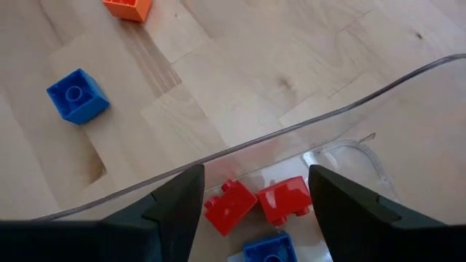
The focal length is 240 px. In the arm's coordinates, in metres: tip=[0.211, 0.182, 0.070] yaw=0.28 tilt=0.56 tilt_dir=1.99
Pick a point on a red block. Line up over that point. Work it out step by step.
Red block: at (228, 207)
Going straight down, the gripper lands at: (256, 175)
Offset right in the image ≈ -0.020 m
Offset up in the image ≈ -0.021 m
Image right, in the arm's axes = (cos(yaw), sin(yaw)) = (cos(0.28), sin(0.28)) = (0.961, 0.276)
Image up, in the arm's axes = (-sin(yaw), cos(yaw)) = (-0.276, 0.961)
Move = offset right · image right + offset up · image up = -0.020 · (0.961, 0.276) + (-0.021) · (-0.276, 0.961) = (-0.013, -0.026) m
Goal = tip + move = (0.211, 0.182) + (-0.013, -0.026) = (0.198, 0.156) m
Length of the move = √((-0.013)² + (-0.026)²) = 0.029 m
Lined up before the move (within 0.02 m)? 0.029 ≥ 0.02, so no
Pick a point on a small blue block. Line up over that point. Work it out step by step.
Small blue block: at (78, 97)
Going straight down, the gripper lands at: (256, 175)
Offset right in the image ≈ -0.142 m
Offset up in the image ≈ 0.062 m
Image right, in the arm's axes = (cos(yaw), sin(yaw)) = (cos(0.28), sin(0.28)) = (0.961, 0.276)
Image up, in the arm's axes = (-sin(yaw), cos(yaw)) = (-0.276, 0.961)
Move = offset right · image right + offset up · image up = -0.142 · (0.961, 0.276) + 0.062 · (-0.276, 0.961) = (-0.154, 0.020) m
Goal = tip + move = (0.211, 0.182) + (-0.154, 0.020) = (0.057, 0.202) m
Length of the move = √((-0.154)² + 0.020²) = 0.155 m
Lined up before the move (within 0.02 m)? 0.155 ≥ 0.02, so no
